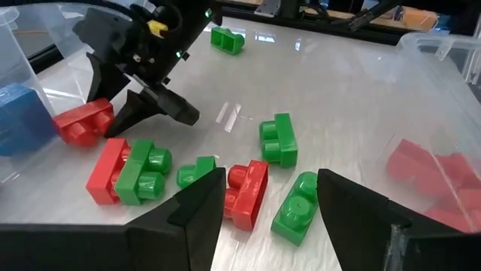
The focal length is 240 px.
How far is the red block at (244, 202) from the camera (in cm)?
24.0
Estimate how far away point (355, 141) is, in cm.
33.2
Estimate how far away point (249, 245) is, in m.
0.229
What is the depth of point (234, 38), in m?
0.455
